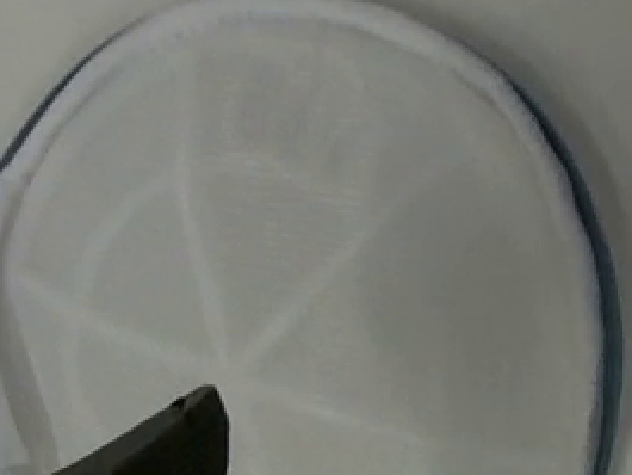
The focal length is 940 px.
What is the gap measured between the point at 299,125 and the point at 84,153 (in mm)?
58

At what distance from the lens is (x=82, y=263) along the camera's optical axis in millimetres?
240

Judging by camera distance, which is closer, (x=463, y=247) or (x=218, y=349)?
(x=463, y=247)

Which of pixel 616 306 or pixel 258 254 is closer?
pixel 616 306

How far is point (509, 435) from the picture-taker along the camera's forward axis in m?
0.191

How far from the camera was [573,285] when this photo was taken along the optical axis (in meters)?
0.182

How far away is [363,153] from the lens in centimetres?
20.2

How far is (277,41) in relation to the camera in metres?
0.209

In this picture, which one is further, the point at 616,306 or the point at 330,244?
the point at 330,244

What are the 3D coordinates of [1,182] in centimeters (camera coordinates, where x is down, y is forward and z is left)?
(-1.3, 24.8, 7.6)

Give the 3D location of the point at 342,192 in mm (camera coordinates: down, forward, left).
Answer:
(-10, 205, -6)

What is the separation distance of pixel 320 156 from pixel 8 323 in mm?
99

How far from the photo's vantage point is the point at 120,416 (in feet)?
0.782

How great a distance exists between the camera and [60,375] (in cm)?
24.6

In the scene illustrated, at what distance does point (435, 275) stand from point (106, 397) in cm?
9.3

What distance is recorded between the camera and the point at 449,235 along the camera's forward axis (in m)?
0.194

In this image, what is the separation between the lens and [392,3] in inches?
7.72

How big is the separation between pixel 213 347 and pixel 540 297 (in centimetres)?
8.0

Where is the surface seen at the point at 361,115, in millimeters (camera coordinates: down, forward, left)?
(-26, 201, -10)

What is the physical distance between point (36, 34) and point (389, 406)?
0.124 meters

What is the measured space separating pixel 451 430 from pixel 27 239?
0.118m
